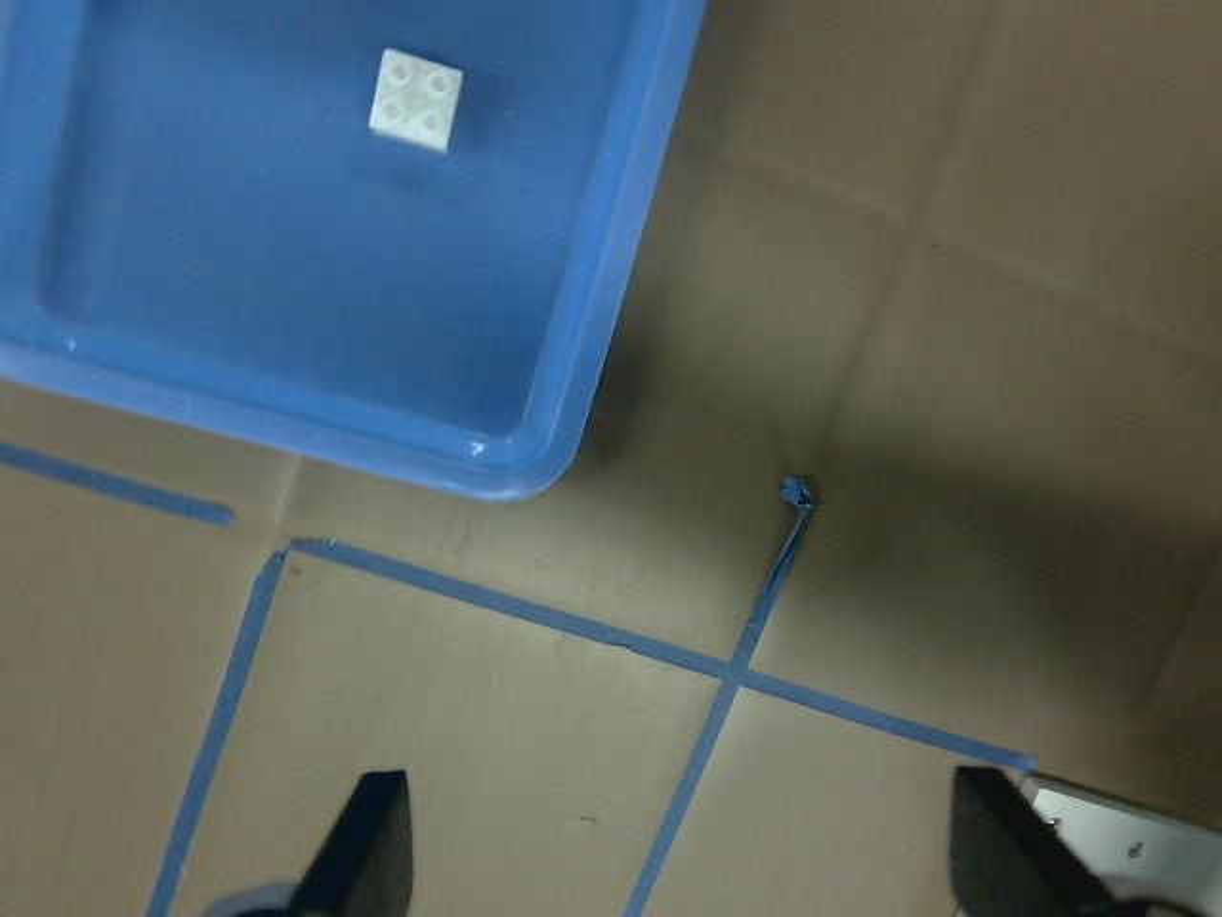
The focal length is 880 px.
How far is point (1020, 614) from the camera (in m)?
0.49
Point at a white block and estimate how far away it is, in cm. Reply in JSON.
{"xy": [417, 90], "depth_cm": 37.3}
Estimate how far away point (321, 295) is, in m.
0.40
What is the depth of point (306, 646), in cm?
43.9
